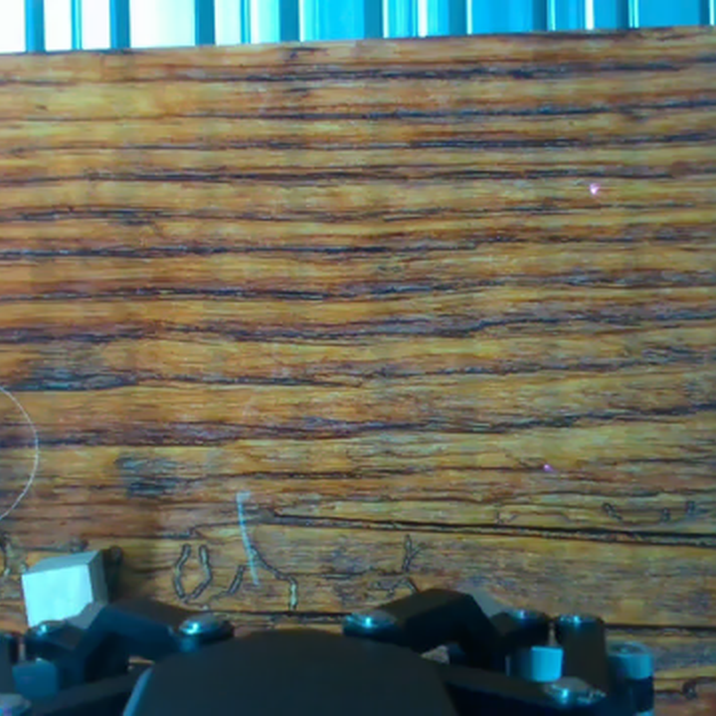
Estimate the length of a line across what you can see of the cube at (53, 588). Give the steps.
Physical span ≈ 3.4 cm
Edges: (24, 594), (104, 580)
Span in pixels = √((104 - 24)² + (594 - 580)²) = 81 px
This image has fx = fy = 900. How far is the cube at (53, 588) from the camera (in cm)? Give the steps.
Depth = focal length × physical span / span in pixels = 900 × 3.4 / 81 = 37.8 cm
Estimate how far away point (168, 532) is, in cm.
41.2
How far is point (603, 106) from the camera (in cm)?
41.4
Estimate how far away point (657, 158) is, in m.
0.414
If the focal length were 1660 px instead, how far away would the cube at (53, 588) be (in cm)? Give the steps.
Depth = focal length × physical span / span in pixels = 1660 × 3.4 / 81 = 69.7 cm
